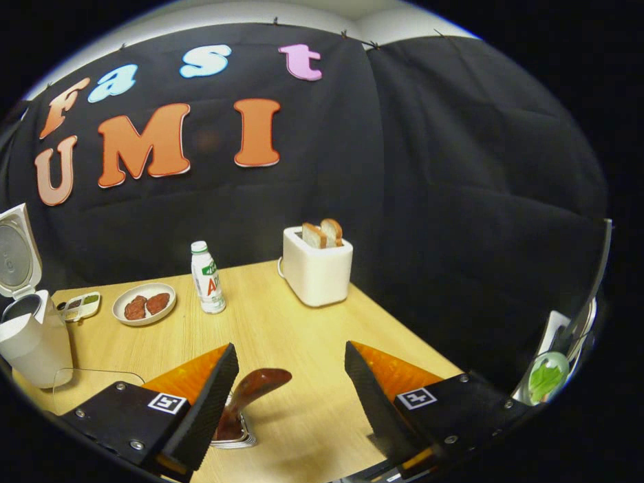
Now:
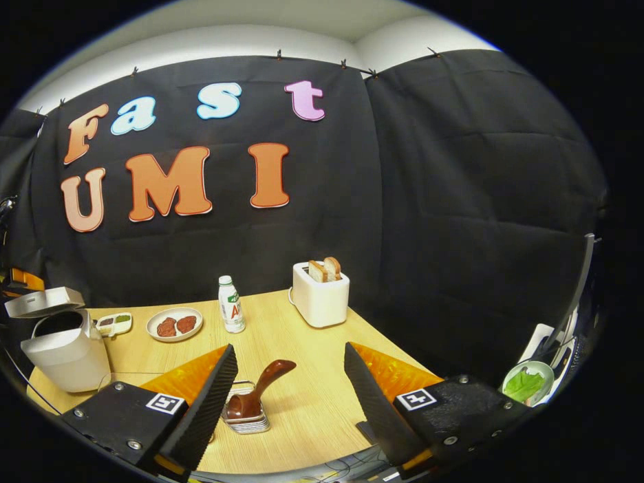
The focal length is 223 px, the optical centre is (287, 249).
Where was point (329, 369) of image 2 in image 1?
[327, 358]
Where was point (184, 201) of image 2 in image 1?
[159, 161]
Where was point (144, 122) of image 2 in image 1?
[122, 87]
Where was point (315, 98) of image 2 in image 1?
[312, 60]
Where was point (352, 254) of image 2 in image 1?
[351, 221]
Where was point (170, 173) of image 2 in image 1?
[145, 132]
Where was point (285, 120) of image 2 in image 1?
[278, 78]
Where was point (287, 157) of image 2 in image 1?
[279, 114]
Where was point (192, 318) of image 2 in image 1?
[165, 296]
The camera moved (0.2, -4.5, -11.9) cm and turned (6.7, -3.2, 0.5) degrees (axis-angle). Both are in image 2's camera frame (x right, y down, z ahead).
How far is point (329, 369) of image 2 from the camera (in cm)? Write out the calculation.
Match in image 1: (327, 358)
Lens distortion: too large to triangulate
Depth: about 44.1 cm
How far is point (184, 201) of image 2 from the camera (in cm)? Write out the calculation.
Match in image 1: (159, 161)
Lens distortion: too large to triangulate
Depth: about 77.8 cm
